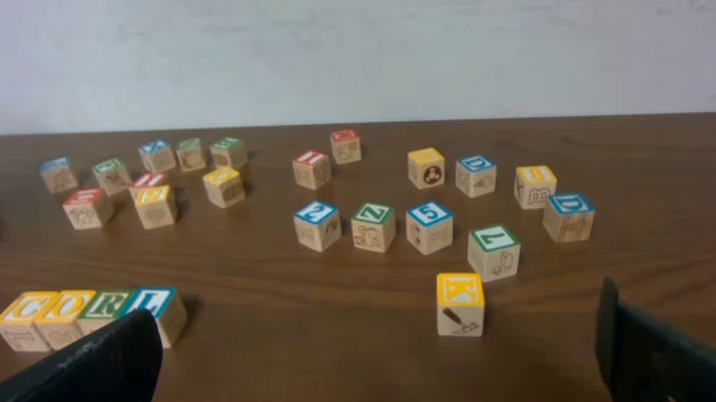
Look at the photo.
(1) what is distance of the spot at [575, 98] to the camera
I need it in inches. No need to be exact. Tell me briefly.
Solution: 22 inches from the camera.
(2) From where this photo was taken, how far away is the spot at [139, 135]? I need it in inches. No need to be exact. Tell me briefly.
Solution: 26 inches from the camera.
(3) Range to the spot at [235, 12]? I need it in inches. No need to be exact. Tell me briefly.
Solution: Its depth is about 22 inches.
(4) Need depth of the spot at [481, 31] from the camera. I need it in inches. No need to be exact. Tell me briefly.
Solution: The camera is 21 inches from the spot at [481, 31].
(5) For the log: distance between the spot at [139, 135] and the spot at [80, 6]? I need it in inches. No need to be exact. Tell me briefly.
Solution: Around 7 inches, point to point.
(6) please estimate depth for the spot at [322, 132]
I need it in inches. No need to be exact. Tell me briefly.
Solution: About 24 inches.
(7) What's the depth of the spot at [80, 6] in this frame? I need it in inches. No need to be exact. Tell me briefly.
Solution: Roughly 23 inches.
